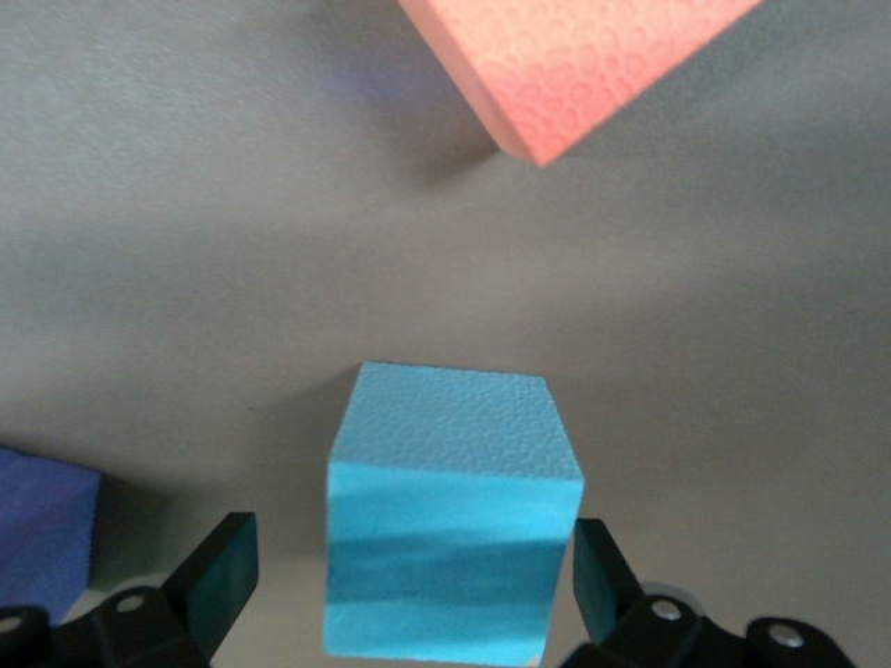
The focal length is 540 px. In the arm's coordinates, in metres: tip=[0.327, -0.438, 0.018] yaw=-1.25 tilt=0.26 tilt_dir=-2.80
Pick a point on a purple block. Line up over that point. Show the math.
Purple block: at (48, 497)
Going straight down, the gripper lands at: (416, 543)
Offset right in the image ≈ -0.119 m
Offset up in the image ≈ 0.011 m
Image right, in the arm's axes = (cos(yaw), sin(yaw)) = (cos(-1.25), sin(-1.25)) = (0.315, -0.949)
Image up, in the arm's axes = (-sin(yaw), cos(yaw)) = (0.949, 0.315)
Move = offset right · image right + offset up · image up = -0.119 · (0.315, -0.949) + 0.011 · (0.949, 0.315) = (-0.027, 0.116) m
New position = tip + move = (0.327, -0.438) + (-0.027, 0.116) = (0.300, -0.322) m
Distance to move = √((-0.027)² + 0.116²) = 0.119 m
Lined up before the move (within 0.02 m)? 0.119 ≥ 0.02, so no
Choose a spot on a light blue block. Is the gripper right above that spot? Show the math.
Light blue block: at (455, 483)
Going straight down, the gripper lands at: (416, 543)
Offset right in the image ≈ 0.012 m
Offset up in the image ≈ 0.043 m
Image right, in the arm's axes = (cos(yaw), sin(yaw)) = (cos(-1.25), sin(-1.25)) = (0.315, -0.949)
Image up, in the arm's axes = (-sin(yaw), cos(yaw)) = (0.949, 0.315)
Move = offset right · image right + offset up · image up = 0.012 · (0.315, -0.949) + 0.043 · (0.949, 0.315) = (0.045, 0.002) m
New position = tip + move = (0.327, -0.438) + (0.045, 0.002) = (0.372, -0.436) m
Distance to move = √(0.045² + 0.002²) = 0.045 m
Lined up (within 0.02 m)? 0.045 ≥ 0.02, so no
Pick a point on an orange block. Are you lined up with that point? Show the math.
Orange block: at (543, 68)
Going straight down, the gripper lands at: (416, 543)
Offset right in the image ≈ 0.027 m
Offset up in the image ≈ 0.126 m
Image right, in the arm's axes = (cos(yaw), sin(yaw)) = (cos(-1.25), sin(-1.25)) = (0.315, -0.949)
Image up, in the arm's axes = (-sin(yaw), cos(yaw)) = (0.949, 0.315)
Move = offset right · image right + offset up · image up = 0.027 · (0.315, -0.949) + 0.126 · (0.949, 0.315) = (0.128, 0.014) m
New position = tip + move = (0.327, -0.438) + (0.128, 0.014) = (0.455, -0.424) m
Distance to move = √(0.128² + 0.014²) = 0.129 m
Lined up (within 0.02 m)? 0.129 ≥ 0.02, so no
